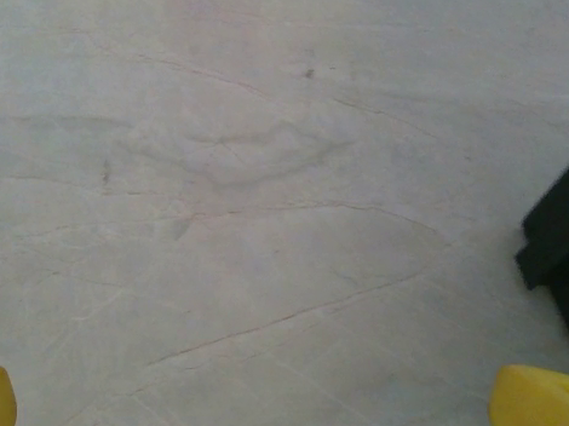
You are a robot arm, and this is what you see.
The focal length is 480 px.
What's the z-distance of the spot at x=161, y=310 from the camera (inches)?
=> roughly 6.2 inches
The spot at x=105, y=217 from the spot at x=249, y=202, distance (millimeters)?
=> roughly 56 millimeters
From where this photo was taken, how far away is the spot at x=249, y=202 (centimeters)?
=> roughly 18.9 centimeters
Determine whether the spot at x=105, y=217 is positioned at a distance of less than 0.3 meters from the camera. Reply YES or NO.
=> YES
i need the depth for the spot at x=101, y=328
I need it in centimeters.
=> roughly 15.0 centimeters
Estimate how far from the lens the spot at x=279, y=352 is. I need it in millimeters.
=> roughly 153 millimeters
